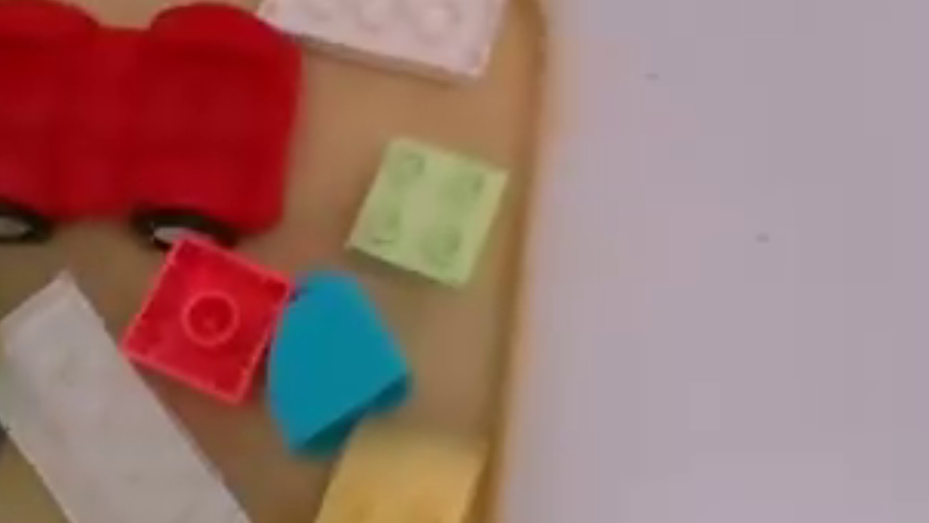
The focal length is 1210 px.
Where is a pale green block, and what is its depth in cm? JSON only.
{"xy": [432, 198], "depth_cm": 30.4}
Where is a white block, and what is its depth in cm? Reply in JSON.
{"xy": [146, 503], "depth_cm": 27.8}
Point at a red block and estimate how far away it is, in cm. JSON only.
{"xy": [201, 333], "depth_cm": 28.7}
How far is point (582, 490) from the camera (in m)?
0.30
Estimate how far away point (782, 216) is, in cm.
32.5
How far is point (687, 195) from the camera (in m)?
0.33
